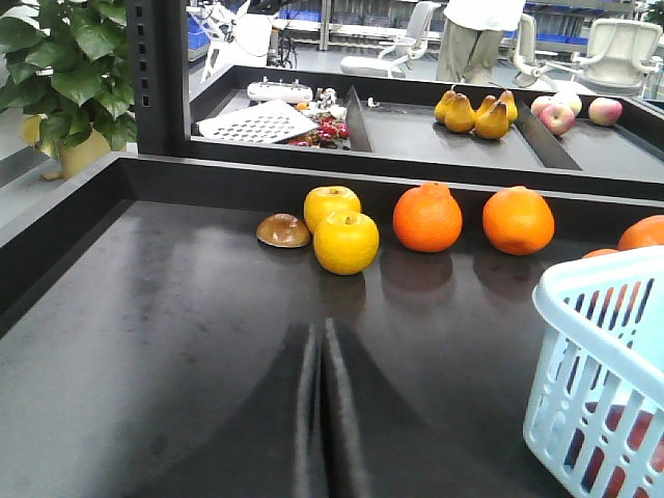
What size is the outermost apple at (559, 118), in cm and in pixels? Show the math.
True size ~ 8.0 cm
Edge pixels: (547, 106), (569, 128)
Apparent size = sqrt((569 - 547)**2 + (128 - 106)**2) = 31 px
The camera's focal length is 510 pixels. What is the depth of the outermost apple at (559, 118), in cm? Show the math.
Depth = focal length * true size / apparent size = 510 * 8.0 / 31 = 131.6 cm
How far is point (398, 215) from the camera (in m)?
0.725
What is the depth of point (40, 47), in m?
1.975
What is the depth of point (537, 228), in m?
0.702
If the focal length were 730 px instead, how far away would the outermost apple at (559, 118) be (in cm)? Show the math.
Depth = focal length * true size / apparent size = 730 * 8.0 / 31 = 188.4 cm
